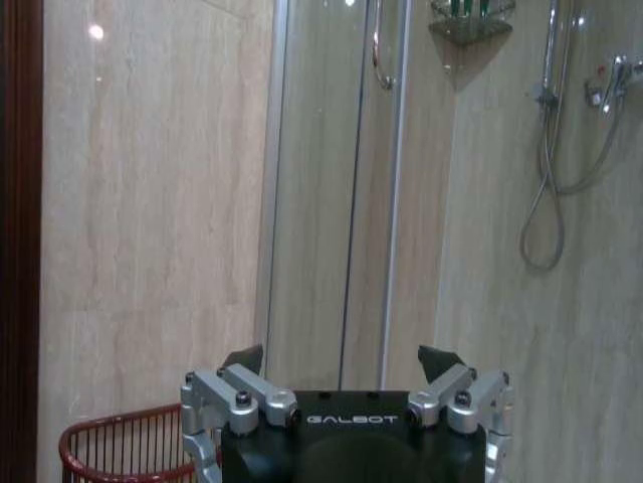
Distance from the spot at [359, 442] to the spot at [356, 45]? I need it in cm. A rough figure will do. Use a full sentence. Between the spot at [356, 45] and the spot at [359, 442], the distance is 66 centimeters.
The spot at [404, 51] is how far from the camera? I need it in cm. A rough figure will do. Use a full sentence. The estimated depth of the spot at [404, 51] from the camera is 60 centimeters.
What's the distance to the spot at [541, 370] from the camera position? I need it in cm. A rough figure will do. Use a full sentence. Measured from the camera, the spot at [541, 370] is 110 centimeters away.
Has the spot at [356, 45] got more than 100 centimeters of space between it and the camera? no
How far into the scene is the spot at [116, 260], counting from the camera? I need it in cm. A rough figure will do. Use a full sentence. From the lens, the spot at [116, 260] is about 78 centimeters away.
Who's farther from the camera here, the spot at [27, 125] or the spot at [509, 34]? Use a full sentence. Of the spot at [27, 125] and the spot at [509, 34], the more distant from the viewpoint is the spot at [509, 34].
